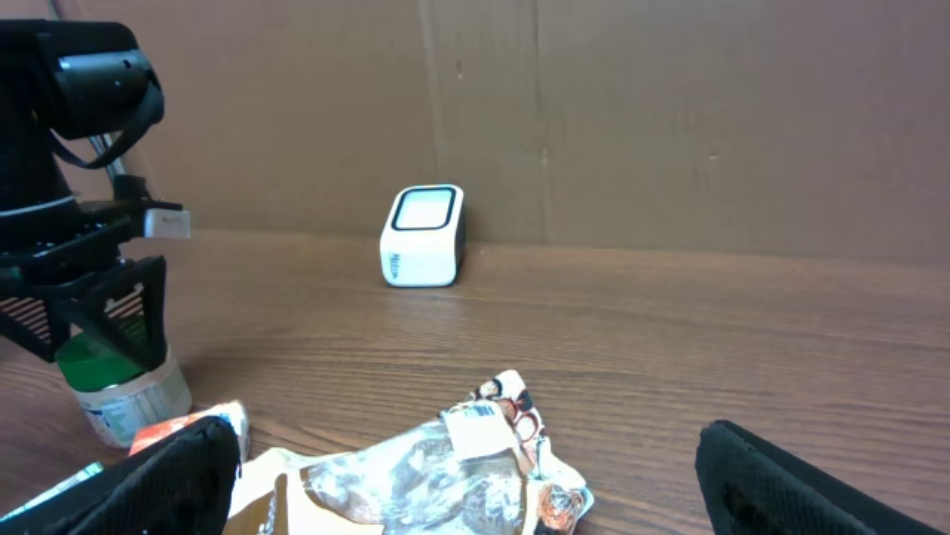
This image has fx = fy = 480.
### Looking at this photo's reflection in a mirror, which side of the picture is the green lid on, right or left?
right

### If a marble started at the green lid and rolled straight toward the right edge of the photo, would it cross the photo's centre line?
yes

